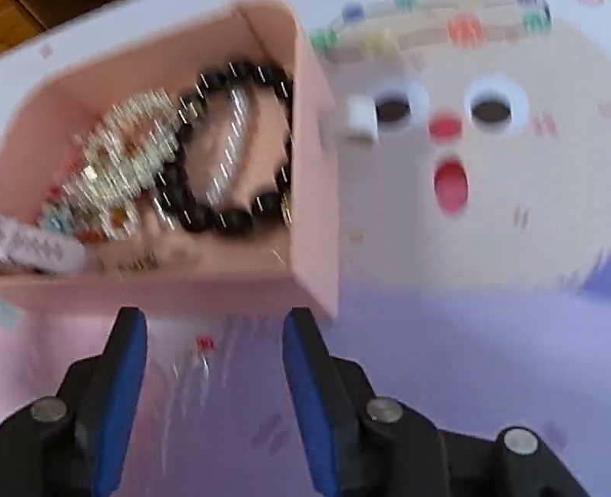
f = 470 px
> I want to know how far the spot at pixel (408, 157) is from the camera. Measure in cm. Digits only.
18.7
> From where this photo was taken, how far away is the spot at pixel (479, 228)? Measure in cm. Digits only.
16.6
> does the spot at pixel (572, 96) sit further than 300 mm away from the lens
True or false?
false
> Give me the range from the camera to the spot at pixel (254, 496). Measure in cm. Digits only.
15.0
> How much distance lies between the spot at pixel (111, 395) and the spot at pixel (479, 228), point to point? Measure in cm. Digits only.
13.6
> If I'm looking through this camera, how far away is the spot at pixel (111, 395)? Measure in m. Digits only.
0.082
